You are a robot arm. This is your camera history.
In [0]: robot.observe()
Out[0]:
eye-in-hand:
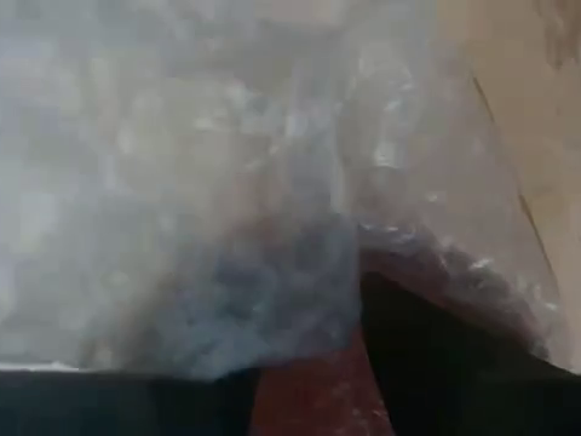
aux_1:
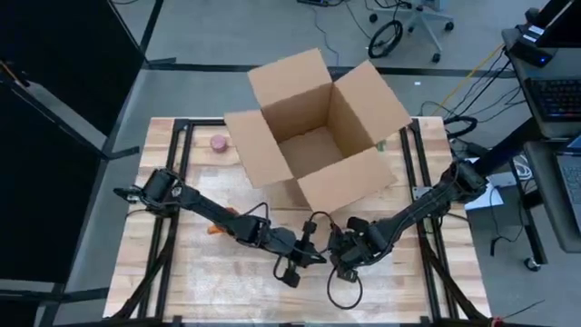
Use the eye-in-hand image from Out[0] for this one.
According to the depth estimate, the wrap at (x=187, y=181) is 0.161 meters from the camera.
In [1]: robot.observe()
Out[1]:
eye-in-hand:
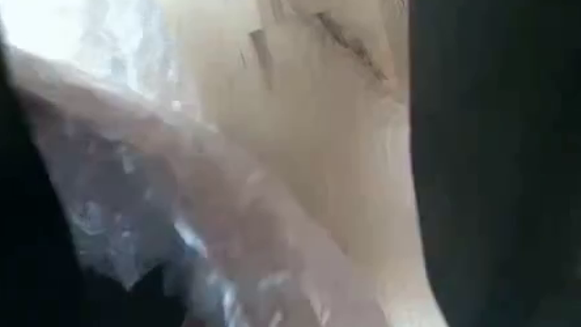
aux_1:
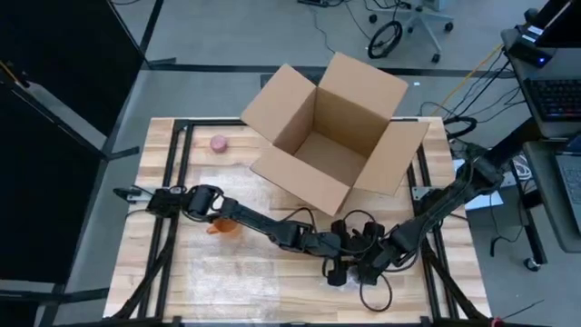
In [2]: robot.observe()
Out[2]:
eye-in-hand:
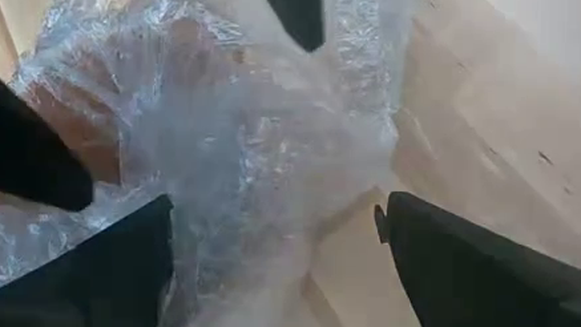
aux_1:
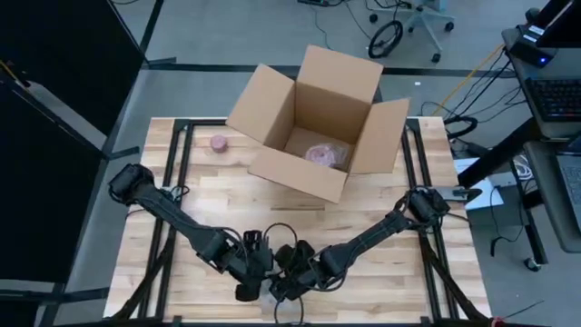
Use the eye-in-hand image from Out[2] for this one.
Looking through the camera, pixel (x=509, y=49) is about 0.184 meters away.
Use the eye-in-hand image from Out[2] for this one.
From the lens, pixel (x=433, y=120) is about 0.184 meters away.
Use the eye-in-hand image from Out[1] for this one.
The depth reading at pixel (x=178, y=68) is 0.121 meters.
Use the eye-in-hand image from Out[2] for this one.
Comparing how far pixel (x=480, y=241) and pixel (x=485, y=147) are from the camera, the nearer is pixel (x=480, y=241).
